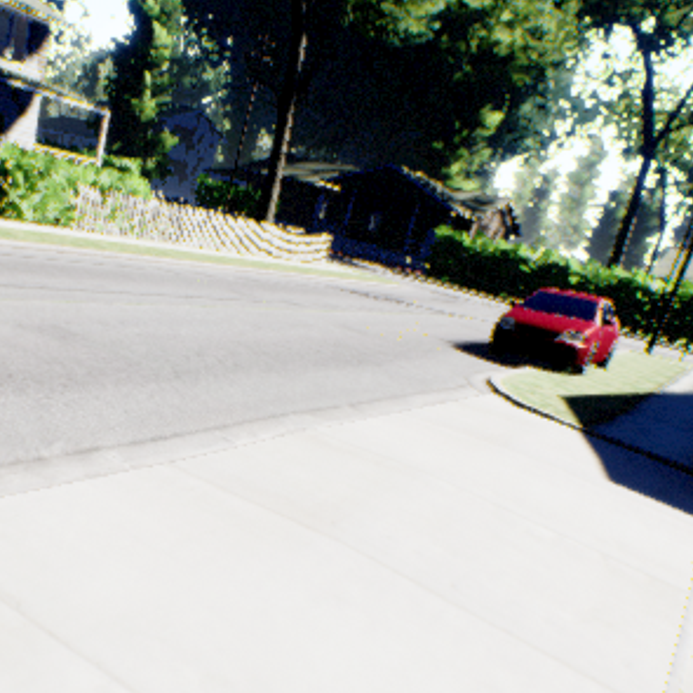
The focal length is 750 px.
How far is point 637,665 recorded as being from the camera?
14.3 feet

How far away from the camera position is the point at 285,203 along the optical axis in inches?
2610

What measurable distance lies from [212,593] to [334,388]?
584 cm

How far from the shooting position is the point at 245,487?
511cm

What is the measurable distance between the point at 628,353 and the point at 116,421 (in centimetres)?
2439

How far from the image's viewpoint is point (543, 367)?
55.2ft

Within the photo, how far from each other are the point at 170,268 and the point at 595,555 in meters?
13.8

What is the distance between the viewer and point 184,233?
80.2 ft

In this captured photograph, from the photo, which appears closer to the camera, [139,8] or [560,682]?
[560,682]

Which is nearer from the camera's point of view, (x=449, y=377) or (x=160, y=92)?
(x=449, y=377)

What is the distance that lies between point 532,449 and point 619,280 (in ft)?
123

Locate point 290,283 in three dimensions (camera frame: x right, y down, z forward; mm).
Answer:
(-1769, -1761, 22377)

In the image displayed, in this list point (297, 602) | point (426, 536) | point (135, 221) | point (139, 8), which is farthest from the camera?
point (139, 8)

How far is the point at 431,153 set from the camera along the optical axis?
80.3m

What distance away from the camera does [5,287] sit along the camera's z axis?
997 centimetres

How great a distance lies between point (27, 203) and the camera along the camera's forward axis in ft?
60.8

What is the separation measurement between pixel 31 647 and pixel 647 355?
28477mm

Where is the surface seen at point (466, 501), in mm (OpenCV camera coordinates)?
(917, 1270, 6227)

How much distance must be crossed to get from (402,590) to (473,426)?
5172mm

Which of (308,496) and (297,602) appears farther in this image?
(308,496)

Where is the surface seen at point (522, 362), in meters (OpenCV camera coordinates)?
(3.70, 0.48, 17.77)

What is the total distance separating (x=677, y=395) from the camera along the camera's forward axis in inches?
721

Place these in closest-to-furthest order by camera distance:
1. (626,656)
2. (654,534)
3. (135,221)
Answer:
(626,656), (654,534), (135,221)
